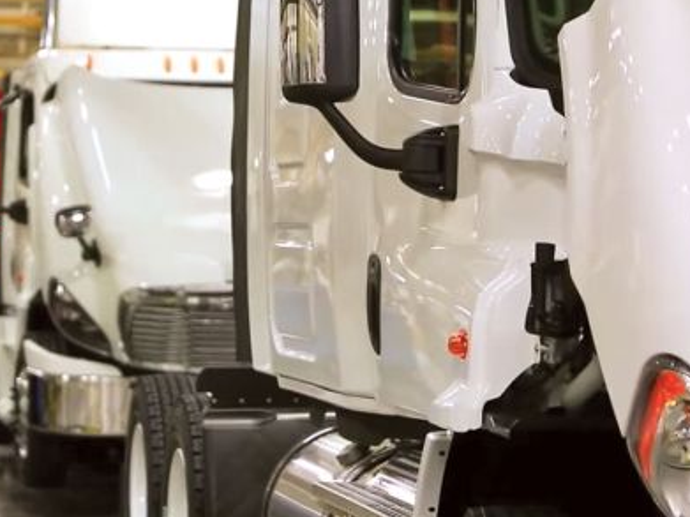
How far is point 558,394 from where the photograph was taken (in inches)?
168

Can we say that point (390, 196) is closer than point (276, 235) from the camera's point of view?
Yes

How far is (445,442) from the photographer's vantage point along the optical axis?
4.75 meters

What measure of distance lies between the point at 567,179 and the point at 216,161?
22.2 ft

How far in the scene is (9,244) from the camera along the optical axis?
1230cm

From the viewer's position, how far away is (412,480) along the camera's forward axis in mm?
5398

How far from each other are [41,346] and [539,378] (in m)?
6.75

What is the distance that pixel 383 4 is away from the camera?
5238mm

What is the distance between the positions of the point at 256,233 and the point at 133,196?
13.1 feet

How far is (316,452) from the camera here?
21.4 ft

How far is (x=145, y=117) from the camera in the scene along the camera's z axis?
1065cm

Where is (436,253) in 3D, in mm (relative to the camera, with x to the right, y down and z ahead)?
(221, -13, 4834)

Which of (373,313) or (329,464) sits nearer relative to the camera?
(373,313)

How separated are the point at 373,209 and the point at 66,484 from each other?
748 centimetres

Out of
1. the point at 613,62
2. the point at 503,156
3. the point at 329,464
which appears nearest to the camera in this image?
the point at 613,62

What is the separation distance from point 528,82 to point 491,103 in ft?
0.40

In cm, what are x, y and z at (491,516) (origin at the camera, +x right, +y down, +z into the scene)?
(34, 59, 463)

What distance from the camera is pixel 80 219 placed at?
10.4 metres

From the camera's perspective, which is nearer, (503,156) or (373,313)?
(503,156)

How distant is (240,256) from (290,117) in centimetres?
79

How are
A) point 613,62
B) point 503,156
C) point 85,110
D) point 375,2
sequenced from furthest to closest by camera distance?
point 85,110 → point 375,2 → point 503,156 → point 613,62

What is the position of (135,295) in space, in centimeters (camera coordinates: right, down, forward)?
(-106, 19, 1009)

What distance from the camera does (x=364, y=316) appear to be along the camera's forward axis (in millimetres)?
5482
